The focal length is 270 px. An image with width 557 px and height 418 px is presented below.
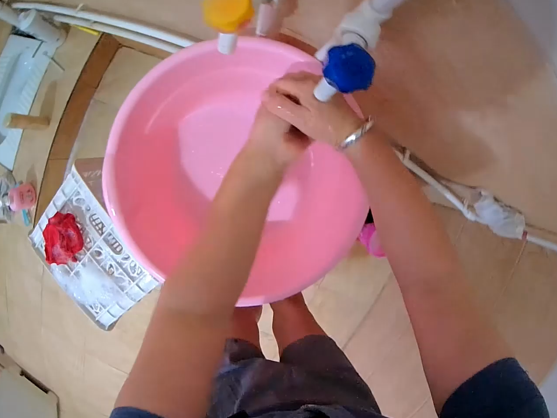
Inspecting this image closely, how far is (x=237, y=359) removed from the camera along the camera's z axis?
0.47 m

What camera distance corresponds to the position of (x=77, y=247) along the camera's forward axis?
453mm

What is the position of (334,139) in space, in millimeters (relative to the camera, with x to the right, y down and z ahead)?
(58, -72, 269)

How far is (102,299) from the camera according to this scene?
19.90 inches

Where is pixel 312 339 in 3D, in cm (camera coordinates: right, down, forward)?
(7.6, 29.4, 55.2)

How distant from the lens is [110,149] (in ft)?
1.08

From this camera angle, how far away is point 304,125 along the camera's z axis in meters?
0.26

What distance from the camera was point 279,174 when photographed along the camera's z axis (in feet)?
0.93

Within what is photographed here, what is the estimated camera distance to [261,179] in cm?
27.0

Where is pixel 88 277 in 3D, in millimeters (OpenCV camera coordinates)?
(-440, 156, 492)

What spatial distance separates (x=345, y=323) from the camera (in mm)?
1214

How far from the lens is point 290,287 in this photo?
1.399ft
